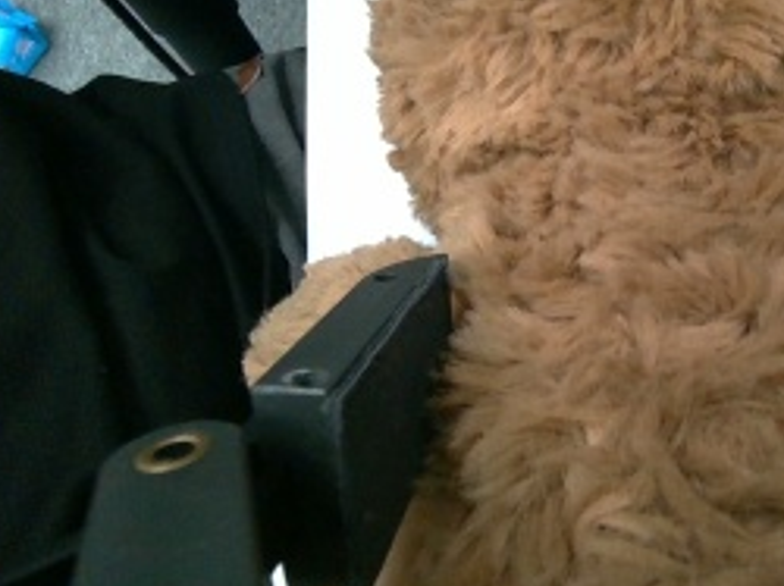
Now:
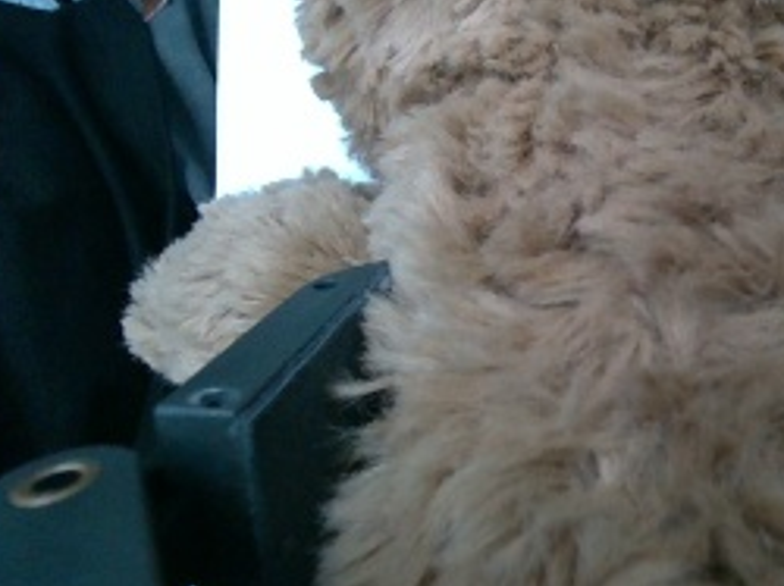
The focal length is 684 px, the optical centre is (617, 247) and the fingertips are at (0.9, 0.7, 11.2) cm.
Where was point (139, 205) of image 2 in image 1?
[241, 263]
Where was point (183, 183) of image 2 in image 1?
[276, 239]
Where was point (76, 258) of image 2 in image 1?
[195, 311]
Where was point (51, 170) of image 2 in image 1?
[172, 237]
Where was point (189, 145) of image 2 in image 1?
[279, 203]
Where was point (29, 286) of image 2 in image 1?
[161, 337]
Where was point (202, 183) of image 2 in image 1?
[293, 242]
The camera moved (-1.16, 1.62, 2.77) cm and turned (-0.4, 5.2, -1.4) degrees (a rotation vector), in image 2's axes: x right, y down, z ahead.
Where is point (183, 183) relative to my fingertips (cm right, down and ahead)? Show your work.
Same point in image 1: (276, 239)
Lens distortion: small
Without the rotation = (276, 239) rotated by (0.4, -5.2, 1.4) degrees = (195, 224)
Disparity in y = 224 - 183 = 41 px
Pixels from centre = 224 - 247 = -23 px
Depth = (focal length × move down - pixels from centre × move ahead) / disparity = (684 × 1.62 - (-23) × 2.77) / 41 = (1108.08 - (-63.71)) / 41 = 1171.79 / 41 = 28.6 cm
Right of the camera ≈ -18.4 cm
Down from the camera ≈ -2.7 cm
From the fingertips = (right, down, depth) - fingertips = (-18.4, -2.7, 28.6) - (0.9, 0.7, 11.2) = (-19.3, -3.4, 17.4) cm
Between the fingers? no
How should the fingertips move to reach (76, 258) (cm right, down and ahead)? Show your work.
Same point in image 1: (195, 311)
Lens distortion: small
Without the rotation = (195, 311) rotated by (0.4, -5.2, 1.4) degrees = (103, 298)
Disparity in y = 298 - 258 = 40 px
Pixels from centre = 298 - 247 = 51 px
Depth = (focal length × move down - pixels from centre × move ahead) / disparity = (684 × 1.62 - 51 × 2.77) / 40 = (1108.08 - 141.27) / 40 = 966.81 / 40 = 24.2 cm
Right of the camera ≈ -19.3 cm
Down from the camera ≈ 0.4 cm
From the fingertips = (right, down, depth) - fingertips = (-19.3, 0.4, 24.2) - (0.9, 0.7, 11.2) = (-20.2, -0.3, 13.0) cm
Between the fingers? no
